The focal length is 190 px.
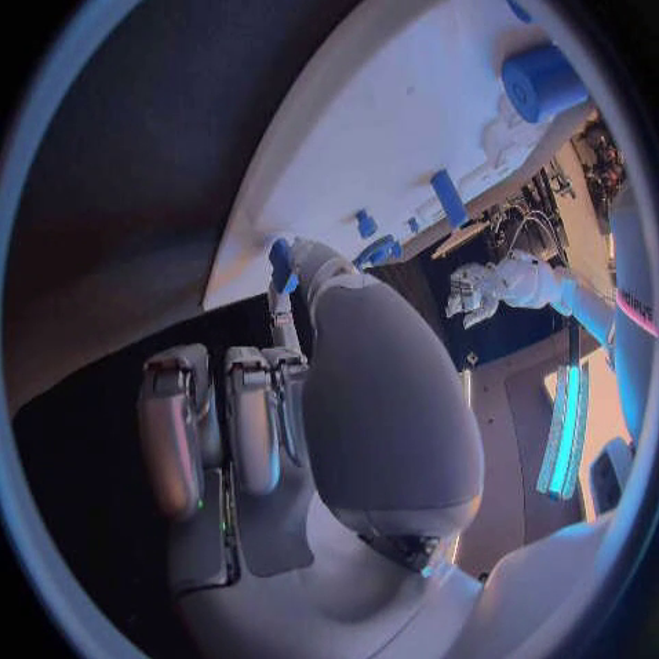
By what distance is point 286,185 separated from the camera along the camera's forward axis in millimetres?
67

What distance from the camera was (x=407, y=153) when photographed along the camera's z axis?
7.8cm

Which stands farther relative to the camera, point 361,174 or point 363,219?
point 363,219

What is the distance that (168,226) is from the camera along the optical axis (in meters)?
0.064

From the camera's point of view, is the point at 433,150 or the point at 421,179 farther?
the point at 421,179

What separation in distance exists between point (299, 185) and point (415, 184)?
97 mm

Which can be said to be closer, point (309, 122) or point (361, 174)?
point (309, 122)

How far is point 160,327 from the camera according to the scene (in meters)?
0.134

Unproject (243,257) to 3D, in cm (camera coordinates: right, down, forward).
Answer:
(-6.0, -4.1, 11.8)

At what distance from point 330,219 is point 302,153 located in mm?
59

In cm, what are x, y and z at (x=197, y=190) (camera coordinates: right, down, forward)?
(-5.7, -4.9, 6.0)

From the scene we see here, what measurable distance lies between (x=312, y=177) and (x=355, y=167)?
0.022 m

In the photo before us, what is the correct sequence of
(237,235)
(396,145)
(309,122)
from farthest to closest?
1. (237,235)
2. (396,145)
3. (309,122)

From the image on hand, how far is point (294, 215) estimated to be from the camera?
9.1 cm

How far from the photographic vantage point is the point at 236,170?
64 mm

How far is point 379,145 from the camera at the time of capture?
6.6 cm

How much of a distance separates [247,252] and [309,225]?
0.046 metres

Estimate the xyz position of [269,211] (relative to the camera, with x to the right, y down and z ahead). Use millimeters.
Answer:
(-27, -44, 76)

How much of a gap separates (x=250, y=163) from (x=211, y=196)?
22 millimetres

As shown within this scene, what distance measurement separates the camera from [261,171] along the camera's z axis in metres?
0.065

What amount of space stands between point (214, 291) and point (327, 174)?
11.9 centimetres

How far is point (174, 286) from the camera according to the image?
0.103 m

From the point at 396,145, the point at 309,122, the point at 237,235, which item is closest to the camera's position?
the point at 309,122
